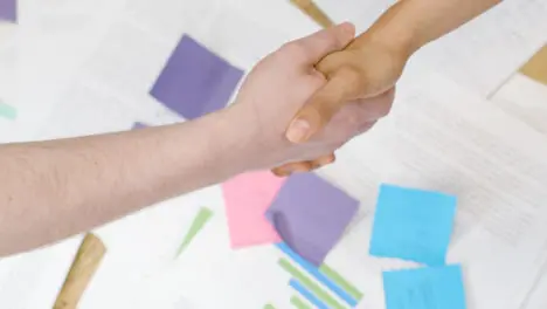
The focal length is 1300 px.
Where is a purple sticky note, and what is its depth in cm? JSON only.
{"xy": [311, 215], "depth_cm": 128.1}
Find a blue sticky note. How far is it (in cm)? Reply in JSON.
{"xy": [413, 225], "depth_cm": 126.1}
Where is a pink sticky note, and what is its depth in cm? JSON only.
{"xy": [250, 207], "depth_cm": 130.0}
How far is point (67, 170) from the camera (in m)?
1.109
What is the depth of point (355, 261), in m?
1.270
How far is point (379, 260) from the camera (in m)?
1.266
